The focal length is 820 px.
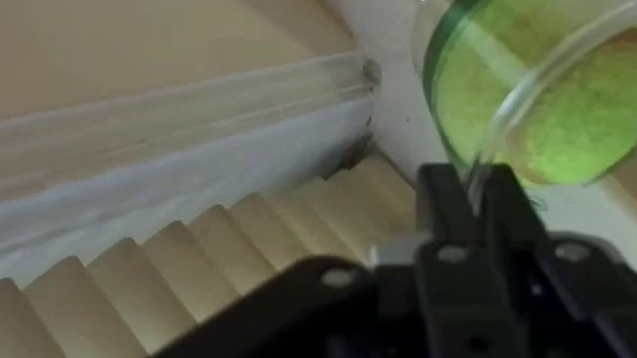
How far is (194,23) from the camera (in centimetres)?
29.7

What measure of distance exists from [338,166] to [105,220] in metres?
0.13

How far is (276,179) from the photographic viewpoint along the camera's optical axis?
0.31 metres

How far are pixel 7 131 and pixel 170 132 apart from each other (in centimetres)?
5.5

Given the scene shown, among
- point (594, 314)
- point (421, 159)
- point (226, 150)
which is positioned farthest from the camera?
point (421, 159)

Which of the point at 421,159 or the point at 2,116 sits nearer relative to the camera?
the point at 2,116

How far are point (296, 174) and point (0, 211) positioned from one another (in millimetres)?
133

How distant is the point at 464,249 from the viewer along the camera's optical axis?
13.0cm

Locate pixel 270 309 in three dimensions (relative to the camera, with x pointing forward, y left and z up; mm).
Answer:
(113, 7, -18)

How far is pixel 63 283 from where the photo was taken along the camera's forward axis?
223mm

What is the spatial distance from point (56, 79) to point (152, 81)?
0.105 ft

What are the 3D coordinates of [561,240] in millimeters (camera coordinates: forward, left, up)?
(133, -39, -10)

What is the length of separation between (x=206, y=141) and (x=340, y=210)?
0.229 feet

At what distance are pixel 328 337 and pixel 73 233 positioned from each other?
0.14 m

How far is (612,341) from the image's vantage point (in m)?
0.10

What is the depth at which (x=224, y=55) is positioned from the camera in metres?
0.29

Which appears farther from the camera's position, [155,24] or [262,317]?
[155,24]

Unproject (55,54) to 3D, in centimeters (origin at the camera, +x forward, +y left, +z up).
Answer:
(24.6, 7.9, 3.8)

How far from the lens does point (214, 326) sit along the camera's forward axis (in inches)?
4.34

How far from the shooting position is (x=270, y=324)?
0.11 meters

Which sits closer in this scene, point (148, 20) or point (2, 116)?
point (2, 116)

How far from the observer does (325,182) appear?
0.33 m

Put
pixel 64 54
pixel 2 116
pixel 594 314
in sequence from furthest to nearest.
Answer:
pixel 64 54, pixel 2 116, pixel 594 314
